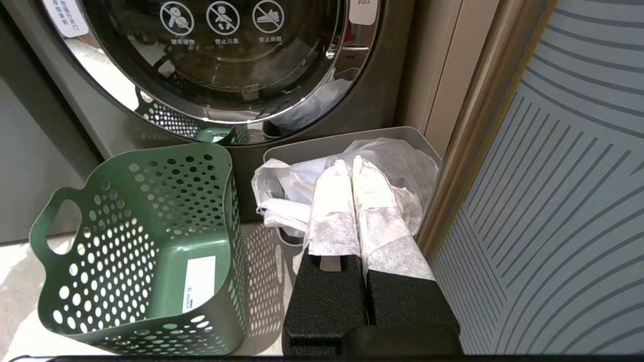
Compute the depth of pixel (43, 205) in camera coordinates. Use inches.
31.4 in

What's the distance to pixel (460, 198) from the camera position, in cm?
41.0 cm

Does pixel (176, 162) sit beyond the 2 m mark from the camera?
No

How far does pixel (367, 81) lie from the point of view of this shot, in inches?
25.8 in

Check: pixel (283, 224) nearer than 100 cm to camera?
Yes

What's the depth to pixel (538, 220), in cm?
28.8 cm

